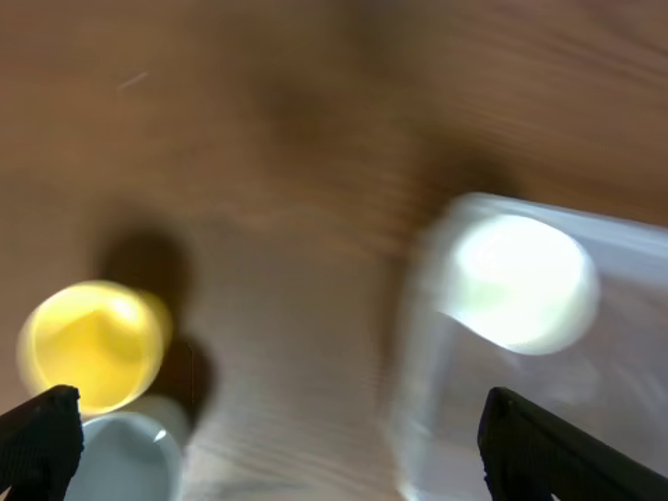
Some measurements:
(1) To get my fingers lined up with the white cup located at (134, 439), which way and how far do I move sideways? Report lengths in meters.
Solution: Just about 0.106 metres to the left.
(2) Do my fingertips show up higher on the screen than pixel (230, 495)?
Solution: Yes.
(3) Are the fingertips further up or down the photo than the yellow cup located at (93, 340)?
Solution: In the photo, the fingertips appear further down.
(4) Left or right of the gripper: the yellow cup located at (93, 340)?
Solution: Confirmed: left.
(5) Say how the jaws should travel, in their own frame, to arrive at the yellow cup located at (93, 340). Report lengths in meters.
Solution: Go 0.130 metres to the left, 0.128 metres down and 0.191 metres forward.
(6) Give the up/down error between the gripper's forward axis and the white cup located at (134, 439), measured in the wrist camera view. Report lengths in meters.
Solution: 0.205 metres down.
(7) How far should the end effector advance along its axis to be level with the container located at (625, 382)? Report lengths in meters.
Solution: Something like 0.199 metres.
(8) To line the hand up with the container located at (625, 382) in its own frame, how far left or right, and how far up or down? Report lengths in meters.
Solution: To line the gripper up with the container located at (625, 382) in its own frame, it should move 0.274 metres to the right and 0.174 metres down.
